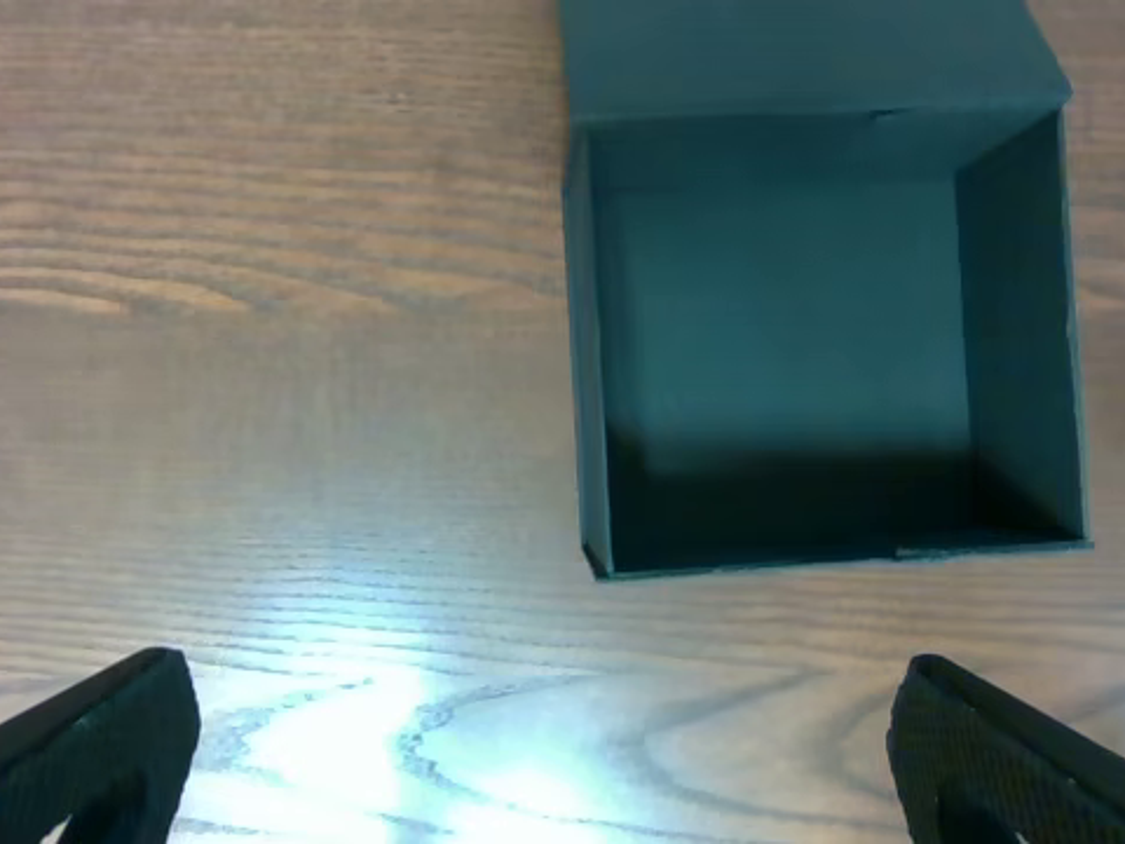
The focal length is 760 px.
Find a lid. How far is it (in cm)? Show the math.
Location: (664, 57)
Edges: (566, 60), (1055, 60)
Size in the image = 1055 − 566 = 489 px
True size ≈ 20.0 cm
Distance from the camera = focal length × true size ÷ size in the image = 760 × 20.0 ÷ 489 = 31.1 cm
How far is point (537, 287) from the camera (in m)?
0.378
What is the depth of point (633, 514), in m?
0.379
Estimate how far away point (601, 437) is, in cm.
30.1
